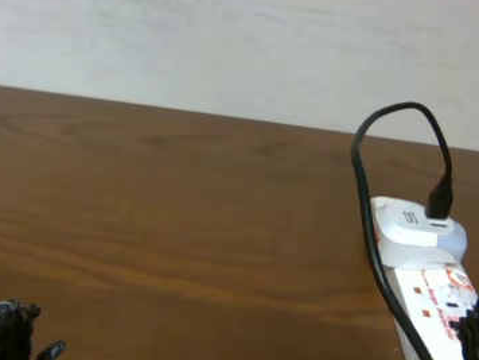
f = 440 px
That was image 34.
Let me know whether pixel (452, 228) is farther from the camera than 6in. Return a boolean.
True
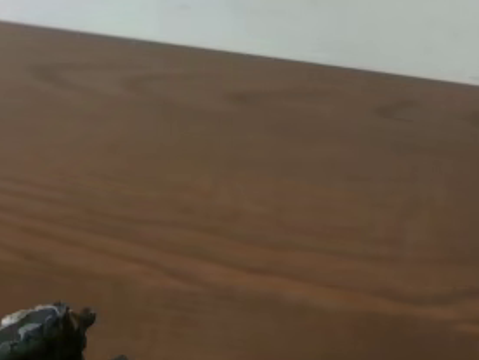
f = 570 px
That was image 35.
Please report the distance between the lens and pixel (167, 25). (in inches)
25.1in.
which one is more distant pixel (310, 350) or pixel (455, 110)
Pixel (455, 110).
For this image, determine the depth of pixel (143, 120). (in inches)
19.8in.
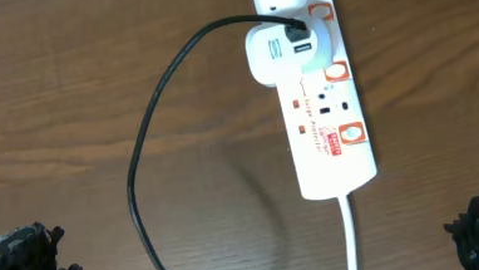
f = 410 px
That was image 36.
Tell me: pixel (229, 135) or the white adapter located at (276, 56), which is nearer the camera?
The white adapter located at (276, 56).
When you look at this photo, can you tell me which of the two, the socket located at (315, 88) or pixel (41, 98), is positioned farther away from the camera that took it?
Pixel (41, 98).
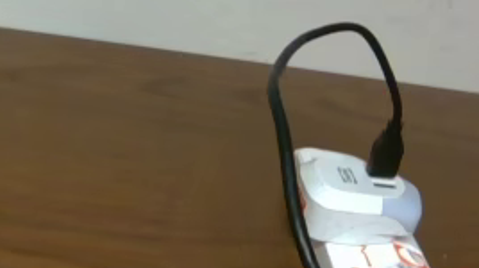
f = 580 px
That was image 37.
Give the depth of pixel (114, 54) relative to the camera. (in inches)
22.8in.
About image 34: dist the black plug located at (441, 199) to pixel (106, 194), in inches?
11.8in.
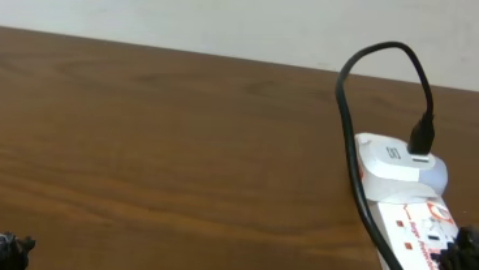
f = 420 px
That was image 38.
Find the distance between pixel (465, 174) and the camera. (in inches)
17.4in.
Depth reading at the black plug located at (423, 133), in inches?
13.4in.
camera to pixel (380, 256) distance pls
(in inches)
12.9in.
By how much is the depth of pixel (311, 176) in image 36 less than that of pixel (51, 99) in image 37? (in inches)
5.2in.
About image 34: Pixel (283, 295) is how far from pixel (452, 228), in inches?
5.6in.
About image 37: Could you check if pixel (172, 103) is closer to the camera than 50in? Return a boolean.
True
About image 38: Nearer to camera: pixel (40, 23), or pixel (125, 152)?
Pixel (125, 152).
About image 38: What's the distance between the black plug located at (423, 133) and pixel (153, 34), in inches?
16.2in.
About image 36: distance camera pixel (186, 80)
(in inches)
15.7in.
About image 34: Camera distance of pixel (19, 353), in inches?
3.6in.
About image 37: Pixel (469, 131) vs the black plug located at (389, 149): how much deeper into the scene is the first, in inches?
9.0in.
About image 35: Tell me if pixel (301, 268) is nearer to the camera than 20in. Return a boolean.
True
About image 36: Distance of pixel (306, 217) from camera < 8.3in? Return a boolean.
False
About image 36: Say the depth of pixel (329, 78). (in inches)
13.7in.
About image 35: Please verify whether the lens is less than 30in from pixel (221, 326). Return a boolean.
True
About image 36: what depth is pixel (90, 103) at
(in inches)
16.5in.
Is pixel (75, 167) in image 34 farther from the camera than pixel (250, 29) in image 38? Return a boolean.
False
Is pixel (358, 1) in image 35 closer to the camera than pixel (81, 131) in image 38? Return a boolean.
False
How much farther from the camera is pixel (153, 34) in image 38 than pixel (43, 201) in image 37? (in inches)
9.7in.
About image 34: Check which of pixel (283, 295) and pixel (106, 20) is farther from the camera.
Pixel (106, 20).
